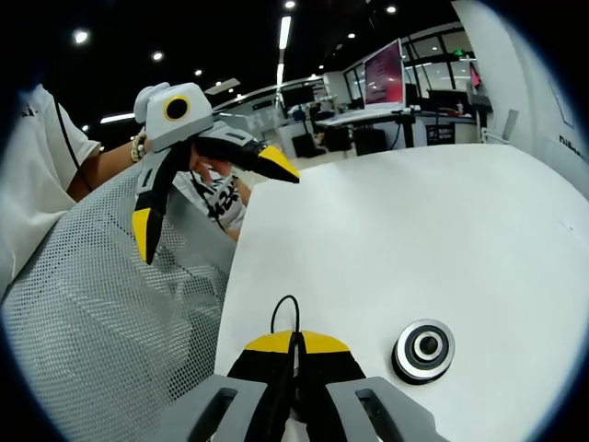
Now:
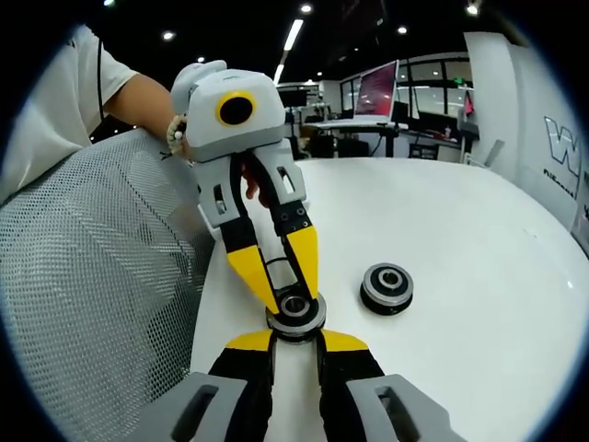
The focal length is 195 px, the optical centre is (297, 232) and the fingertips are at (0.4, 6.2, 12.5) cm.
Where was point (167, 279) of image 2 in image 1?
[178, 340]
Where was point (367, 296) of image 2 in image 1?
[400, 370]
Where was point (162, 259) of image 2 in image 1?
[169, 319]
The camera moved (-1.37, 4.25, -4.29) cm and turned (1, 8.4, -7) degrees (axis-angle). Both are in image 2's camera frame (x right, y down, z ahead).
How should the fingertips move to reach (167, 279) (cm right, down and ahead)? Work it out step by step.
Same point in image 1: (178, 340)
Lens distortion: too large to triangulate
Depth by eye ≈ 15.6 cm
Right of the camera ≈ -12.8 cm
Down from the camera ≈ 4.6 cm
From the fingertips = (right, down, depth) - fingertips = (-12.8, 4.6, 15.6) - (0.4, 6.2, 12.5) = (-13.2, -1.6, 3.1) cm
Between the fingers? no
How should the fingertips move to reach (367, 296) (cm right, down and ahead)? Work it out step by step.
Same point in image 1: (400, 370)
Lens distortion: too large to triangulate
Depth by eye ≈ 13.2 cm
Right of the camera ≈ 5.2 cm
Down from the camera ≈ 4.7 cm
From the fingertips = (right, down, depth) - fingertips = (5.2, 4.7, 13.2) - (0.4, 6.2, 12.5) = (4.8, -1.5, 0.7) cm
Between the fingers? maybe
